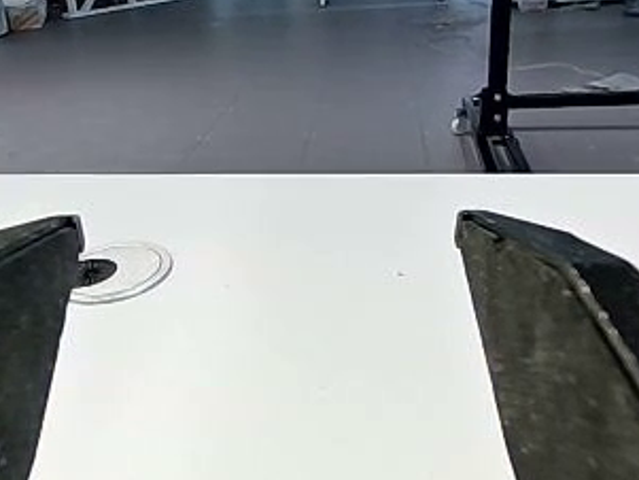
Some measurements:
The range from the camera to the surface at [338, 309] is 11.4 in.
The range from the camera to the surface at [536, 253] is 3.1 in.
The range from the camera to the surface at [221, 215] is 14.7 in.
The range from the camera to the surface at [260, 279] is 12.3 in.
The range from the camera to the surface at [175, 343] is 10.6 in.
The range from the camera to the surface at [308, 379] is 9.8 in.
